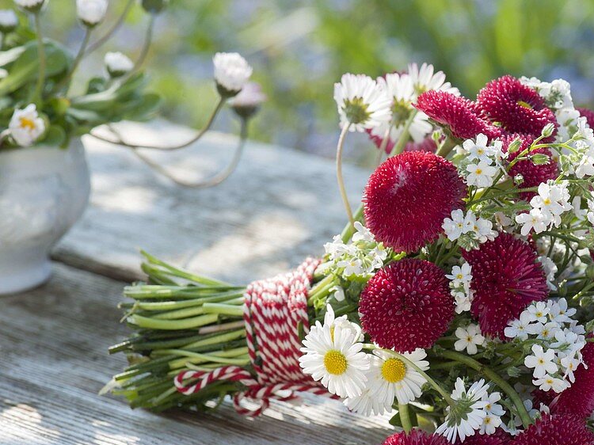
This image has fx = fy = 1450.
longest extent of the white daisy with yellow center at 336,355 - 1.2 inches.
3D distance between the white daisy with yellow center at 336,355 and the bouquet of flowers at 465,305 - 1.8 inches.
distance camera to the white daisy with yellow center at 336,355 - 19.1 inches.
